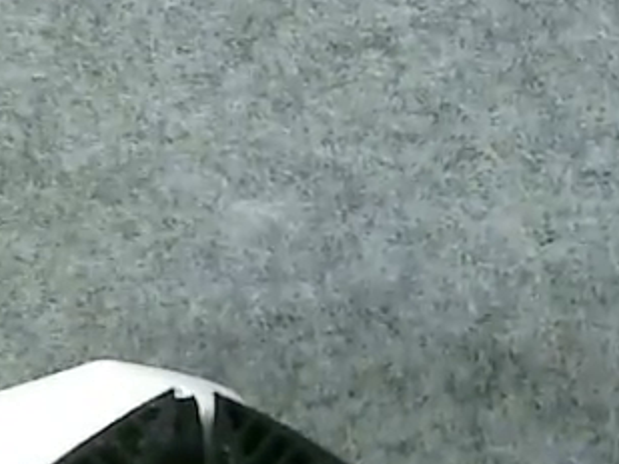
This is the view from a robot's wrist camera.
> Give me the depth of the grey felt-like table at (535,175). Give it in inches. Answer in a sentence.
The z-distance from the camera to the grey felt-like table at (535,175) is 6.8 inches.
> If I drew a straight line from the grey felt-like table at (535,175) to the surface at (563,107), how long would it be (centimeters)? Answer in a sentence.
The actual distance between the grey felt-like table at (535,175) and the surface at (563,107) is close to 1.5 centimeters.
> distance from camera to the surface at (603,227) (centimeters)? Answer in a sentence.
The surface at (603,227) appears at a camera distance of 16.8 centimeters.
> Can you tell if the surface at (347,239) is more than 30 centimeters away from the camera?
No.
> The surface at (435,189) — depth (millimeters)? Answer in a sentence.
The camera is separated from the surface at (435,189) by 172 millimeters.
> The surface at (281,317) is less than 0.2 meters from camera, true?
Yes.
